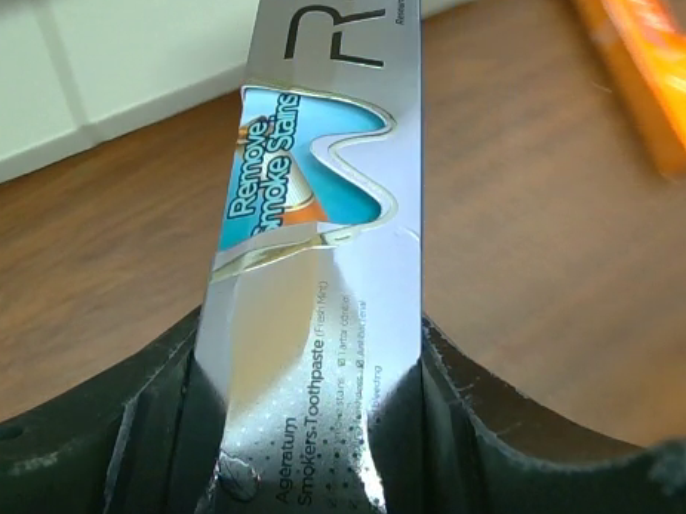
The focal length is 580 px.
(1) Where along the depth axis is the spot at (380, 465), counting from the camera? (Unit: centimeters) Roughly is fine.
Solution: approximately 10 centimeters
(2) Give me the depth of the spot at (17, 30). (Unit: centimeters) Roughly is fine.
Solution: approximately 30 centimeters
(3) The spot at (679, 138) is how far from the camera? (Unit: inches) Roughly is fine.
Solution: approximately 11 inches
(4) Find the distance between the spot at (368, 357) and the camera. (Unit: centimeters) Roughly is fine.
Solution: approximately 11 centimeters
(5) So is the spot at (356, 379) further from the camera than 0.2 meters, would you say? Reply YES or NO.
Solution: NO
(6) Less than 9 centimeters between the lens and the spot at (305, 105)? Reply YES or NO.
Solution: NO
